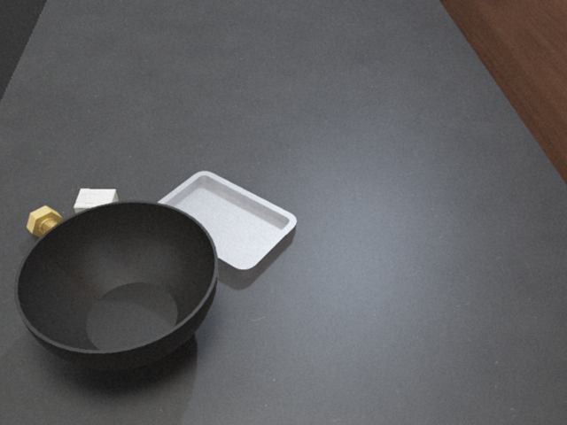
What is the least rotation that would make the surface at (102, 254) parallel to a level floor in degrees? Around 54°
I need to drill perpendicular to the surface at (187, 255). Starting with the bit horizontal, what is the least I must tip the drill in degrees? Around 32°
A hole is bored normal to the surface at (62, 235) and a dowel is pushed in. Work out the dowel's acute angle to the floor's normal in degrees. Around 83°
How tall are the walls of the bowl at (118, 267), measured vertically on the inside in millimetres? Around 60 mm
